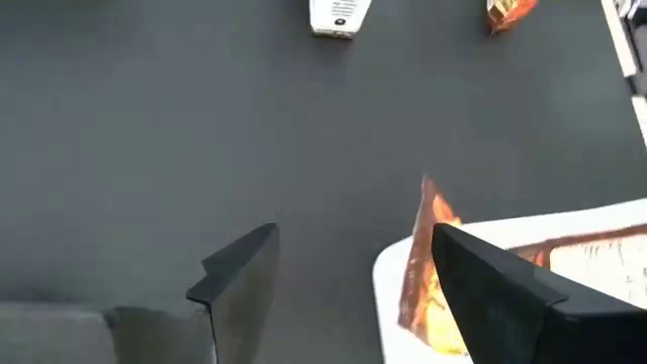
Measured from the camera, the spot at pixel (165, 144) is 232 millimeters away.
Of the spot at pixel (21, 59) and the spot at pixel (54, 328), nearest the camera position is the spot at pixel (54, 328).
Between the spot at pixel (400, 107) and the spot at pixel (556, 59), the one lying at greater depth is the spot at pixel (556, 59).
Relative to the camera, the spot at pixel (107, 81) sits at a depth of 234 millimeters.
